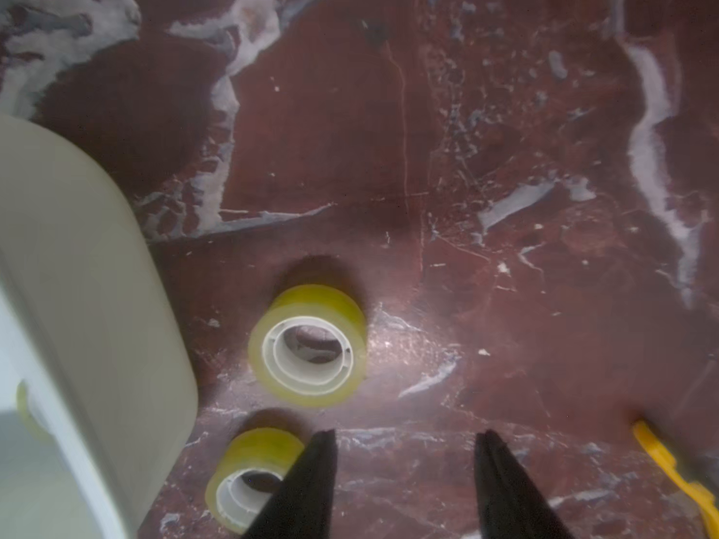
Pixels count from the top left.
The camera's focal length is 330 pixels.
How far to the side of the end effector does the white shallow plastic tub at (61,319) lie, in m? left by 0.087 meters
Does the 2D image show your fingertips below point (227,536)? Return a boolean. false
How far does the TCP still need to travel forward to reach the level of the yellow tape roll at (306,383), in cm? 4.0 centimeters
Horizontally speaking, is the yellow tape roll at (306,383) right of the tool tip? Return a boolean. false
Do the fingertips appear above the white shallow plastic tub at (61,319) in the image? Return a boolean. false
